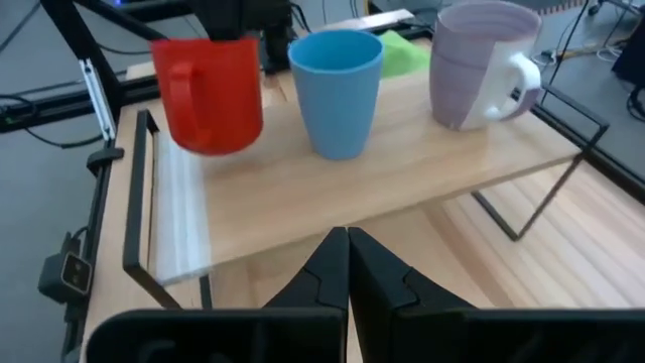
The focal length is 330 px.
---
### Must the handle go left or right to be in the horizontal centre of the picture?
left

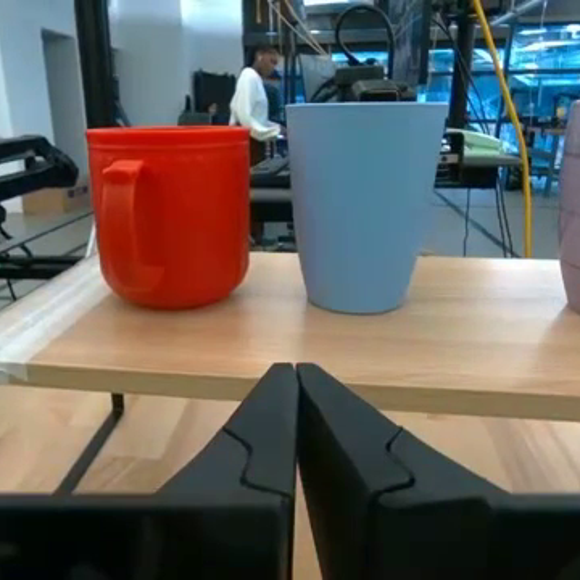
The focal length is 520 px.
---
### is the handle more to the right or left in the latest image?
left

